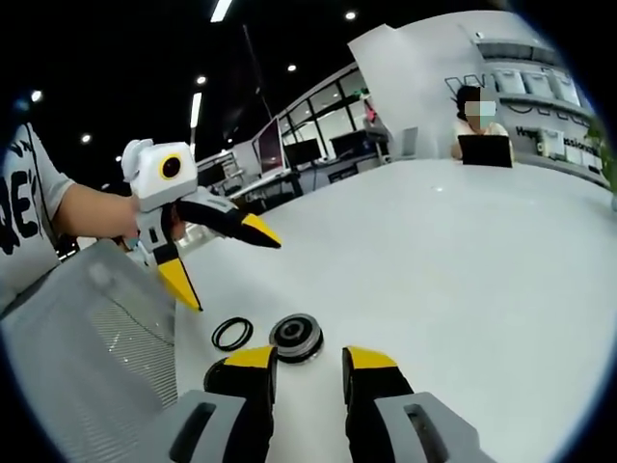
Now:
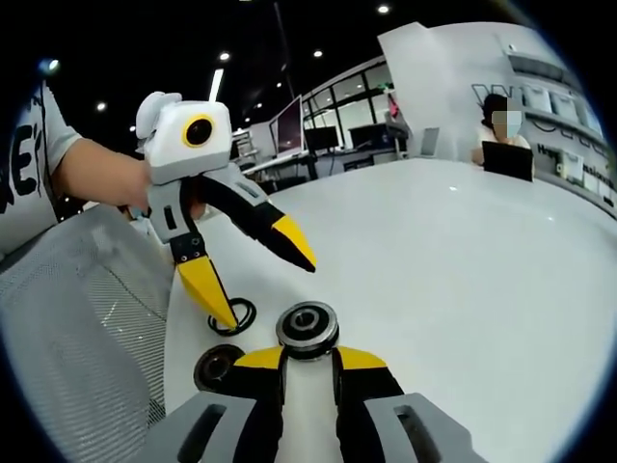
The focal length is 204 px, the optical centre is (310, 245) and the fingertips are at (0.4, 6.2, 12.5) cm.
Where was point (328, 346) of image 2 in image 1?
[314, 351]
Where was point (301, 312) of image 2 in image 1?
[289, 323]
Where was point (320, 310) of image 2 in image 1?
[305, 320]
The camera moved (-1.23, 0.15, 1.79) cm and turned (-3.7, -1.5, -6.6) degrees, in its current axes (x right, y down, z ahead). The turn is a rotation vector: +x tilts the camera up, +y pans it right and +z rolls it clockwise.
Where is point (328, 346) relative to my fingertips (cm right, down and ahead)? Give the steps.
Match in image 1: (314, 351)
Lens distortion: too large to triangulate
Depth by eye ≈ 11.8 cm
Right of the camera ≈ 1.2 cm
Down from the camera ≈ 6.5 cm
Offset = (right, down, depth) - fingertips = (1.2, 6.5, 11.8) - (0.4, 6.2, 12.5) = (0.8, 0.3, -0.7) cm
Would the fingertips close on that exact spot? yes
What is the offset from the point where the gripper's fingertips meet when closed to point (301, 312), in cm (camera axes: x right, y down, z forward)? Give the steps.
Match in image 1: (289, 323)
Lens distortion: too large to triangulate
Depth by eye ≈ 13.6 cm
Right of the camera = (x - centre x) * depth / focal length = (301 - 310) * 13.6 / 204 = -0.6 cm
Down from the camera = (y - centre y) * depth / focal length = (312 - 245) * 13.6 / 204 = 4.5 cm
Offset = (right, down, depth) - fingertips = (-0.6, 4.5, 13.6) - (0.4, 6.2, 12.5) = (-1.0, -1.7, 1.1) cm
Would the fingertips close on that exact spot? maybe
